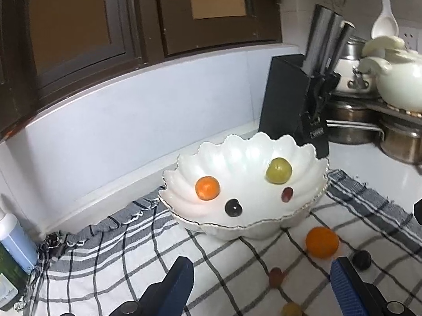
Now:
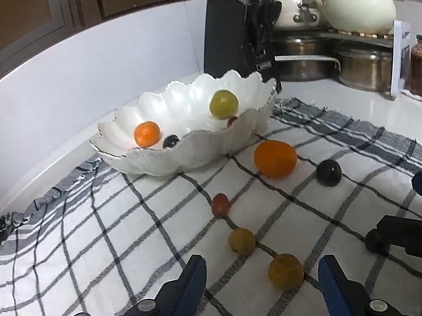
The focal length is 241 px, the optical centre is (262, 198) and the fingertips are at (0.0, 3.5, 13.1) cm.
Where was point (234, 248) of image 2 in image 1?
out of view
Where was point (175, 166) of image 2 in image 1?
[238, 234]
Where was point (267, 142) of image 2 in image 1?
[318, 227]
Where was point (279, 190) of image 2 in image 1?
[321, 269]
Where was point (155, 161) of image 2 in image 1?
[219, 224]
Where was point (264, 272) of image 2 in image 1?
out of view
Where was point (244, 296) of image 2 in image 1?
out of view
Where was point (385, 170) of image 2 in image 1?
[405, 258]
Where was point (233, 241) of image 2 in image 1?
[285, 311]
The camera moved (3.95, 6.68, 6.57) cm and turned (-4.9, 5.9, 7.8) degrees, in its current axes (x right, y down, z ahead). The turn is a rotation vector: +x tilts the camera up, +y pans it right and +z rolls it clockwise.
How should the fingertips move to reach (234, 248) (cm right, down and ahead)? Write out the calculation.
Same point in image 1: out of view, so can't triangulate
Depth ≈ 18.8 cm
Right of the camera = (x - centre x) × depth / focal length = (234 - 262) × 18.8 / 241 = -2.2 cm
Down from the camera = (y - centre y) × depth / focal length = (248 - 198) × 18.8 / 241 = 3.9 cm
From the fingertips = (right, down, depth) - fingertips = (-2.2, 3.9, 18.8) - (0.0, 3.5, 13.1) = (-2.2, 0.4, 5.7) cm
Would closing now pinch that exact spot? no
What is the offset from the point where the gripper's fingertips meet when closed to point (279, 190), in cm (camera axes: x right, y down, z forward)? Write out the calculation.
Same point in image 1: (321, 269)
Lens distortion: too large to triangulate
Depth ≈ 25.0 cm
Right of the camera = (x - centre x) × depth / focal length = (279 - 262) × 25.0 / 241 = 1.8 cm
Down from the camera = (y - centre y) × depth / focal length = (190 - 198) × 25.0 / 241 = -0.8 cm
From the fingertips = (right, down, depth) - fingertips = (1.8, -0.8, 25.0) - (0.0, 3.5, 13.1) = (1.8, -4.3, 11.9) cm
Would closing now pinch that exact spot? no
